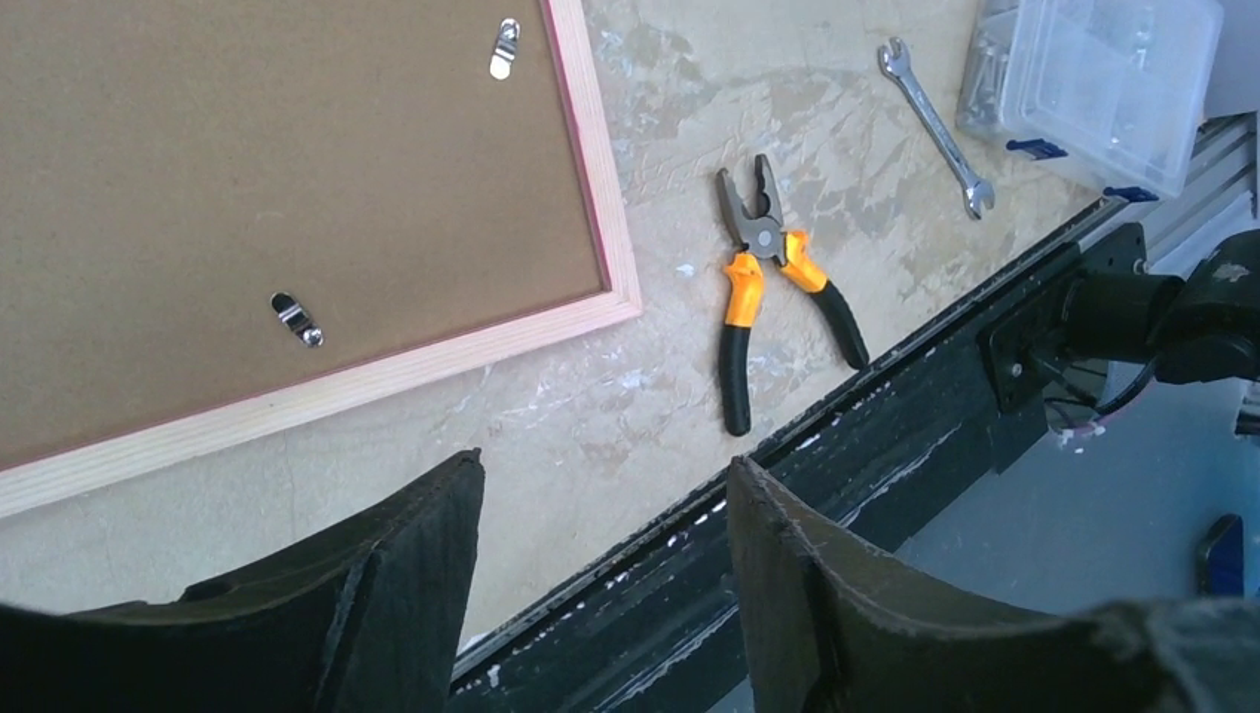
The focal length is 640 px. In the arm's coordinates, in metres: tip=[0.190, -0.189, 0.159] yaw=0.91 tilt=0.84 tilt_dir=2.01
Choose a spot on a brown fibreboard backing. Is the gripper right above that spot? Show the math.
Brown fibreboard backing: at (260, 147)
Going straight down, the gripper lands at: (466, 381)
Offset right in the picture ≈ -0.074 m
Offset up in the picture ≈ 0.090 m
Picture right, in the arm's axes = (cos(yaw), sin(yaw)) = (cos(0.91), sin(0.91)) = (0.614, 0.790)
Picture up, in the arm's axes = (-sin(yaw), cos(yaw)) = (-0.790, 0.614)
Move = offset right × picture right + offset up × picture up = -0.074 × (0.614, 0.790) + 0.090 × (-0.790, 0.614) = (-0.117, -0.003) m
New position = tip + move = (0.190, -0.189) + (-0.117, -0.003) = (0.073, -0.192) m
Length of the move = √((-0.117)² + (-0.003)²) = 0.117 m
Lined up (within 0.02 m)? 0.117 ≥ 0.02, so no
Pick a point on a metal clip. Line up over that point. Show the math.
Metal clip: at (290, 312)
Going straight down, the gripper lands at: (466, 381)
Offset right in the picture ≈ -0.067 m
Offset up in the picture ≈ 0.030 m
Picture right, in the arm's axes = (cos(yaw), sin(yaw)) = (cos(0.91), sin(0.91)) = (0.614, 0.790)
Picture up, in the arm's axes = (-sin(yaw), cos(yaw)) = (-0.790, 0.614)
Move = offset right × picture right + offset up × picture up = -0.067 × (0.614, 0.790) + 0.030 × (-0.790, 0.614) = (-0.065, -0.035) m
New position = tip + move = (0.190, -0.189) + (-0.065, -0.035) = (0.125, -0.224) m
Length of the move = √((-0.065)² + (-0.035)²) = 0.074 m
Lined up already (within 0.02 m)? 0.074 ≥ 0.02, so no
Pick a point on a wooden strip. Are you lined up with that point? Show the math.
Wooden strip: at (150, 449)
Going straight down, the gripper lands at: (466, 381)
Offset right in the picture ≈ -0.112 m
Offset up in the picture ≈ -0.016 m
Picture right, in the arm's axes = (cos(yaw), sin(yaw)) = (cos(0.91), sin(0.91)) = (0.614, 0.790)
Picture up, in the arm's axes = (-sin(yaw), cos(yaw)) = (-0.790, 0.614)
Move = offset right × picture right + offset up × picture up = -0.112 × (0.614, 0.790) + (-0.016) × (-0.790, 0.614) = (-0.056, -0.098) m
New position = tip + move = (0.190, -0.189) + (-0.056, -0.098) = (0.134, -0.287) m
Length of the move = √((-0.056)² + (-0.098)²) = 0.113 m
Lined up (within 0.02 m)? 0.113 ≥ 0.02, so no
